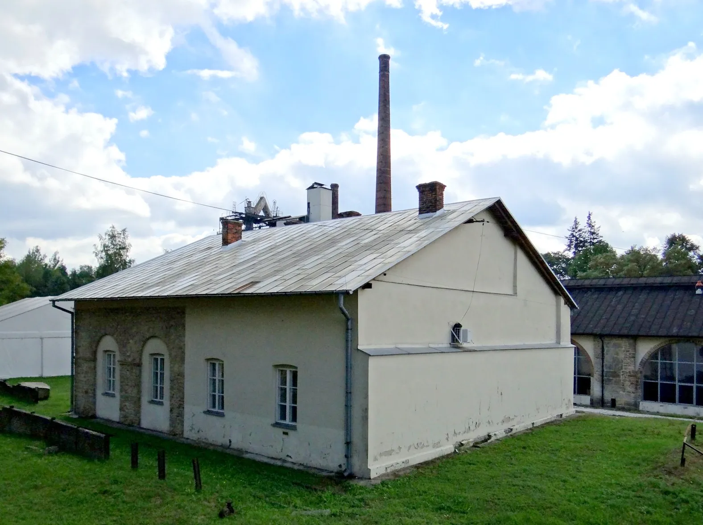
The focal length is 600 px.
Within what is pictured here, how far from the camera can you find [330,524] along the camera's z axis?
8719 millimetres

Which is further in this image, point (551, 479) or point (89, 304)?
point (89, 304)

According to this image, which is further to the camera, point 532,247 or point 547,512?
point 532,247

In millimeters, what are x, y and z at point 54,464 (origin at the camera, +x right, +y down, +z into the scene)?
(-5823, 3953, 11797)

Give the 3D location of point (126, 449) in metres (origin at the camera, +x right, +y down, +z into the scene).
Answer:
(-5.04, 4.19, 13.49)

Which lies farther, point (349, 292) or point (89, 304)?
point (89, 304)

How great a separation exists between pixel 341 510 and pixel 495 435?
21.5 feet

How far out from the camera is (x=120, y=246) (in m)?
53.7

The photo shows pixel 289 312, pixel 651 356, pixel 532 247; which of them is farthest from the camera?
pixel 651 356

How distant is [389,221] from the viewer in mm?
15961

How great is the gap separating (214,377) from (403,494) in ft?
20.5

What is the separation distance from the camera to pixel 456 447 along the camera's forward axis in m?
13.2

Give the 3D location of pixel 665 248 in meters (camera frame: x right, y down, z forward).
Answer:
(28.02, -1.25, 53.78)

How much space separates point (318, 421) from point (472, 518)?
12.8ft

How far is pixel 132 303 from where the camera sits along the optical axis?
17172 mm

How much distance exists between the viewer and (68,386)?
27.3m

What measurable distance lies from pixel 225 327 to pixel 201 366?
1368 millimetres

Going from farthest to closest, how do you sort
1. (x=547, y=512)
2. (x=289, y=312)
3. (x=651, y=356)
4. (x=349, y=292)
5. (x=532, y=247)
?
(x=651, y=356) → (x=532, y=247) → (x=289, y=312) → (x=349, y=292) → (x=547, y=512)

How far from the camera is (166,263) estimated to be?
19.8m

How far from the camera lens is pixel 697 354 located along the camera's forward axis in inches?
861

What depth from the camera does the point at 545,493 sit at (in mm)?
9898

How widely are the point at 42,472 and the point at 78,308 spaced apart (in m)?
9.05

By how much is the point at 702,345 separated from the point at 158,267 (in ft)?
62.9
